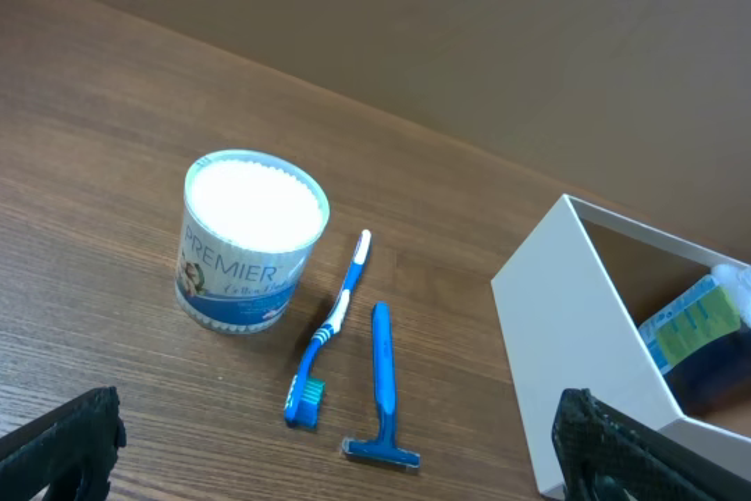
(1) Which way must the camera pan, left or right, for the container at (235, 277) to arrive at the middle of the frame?
(a) left
(b) right
Solution: a
(2) If you covered the half of the photo that doesn't show the container at (235, 277), which half would stay visible, right or left?
(a) right
(b) left
Solution: b
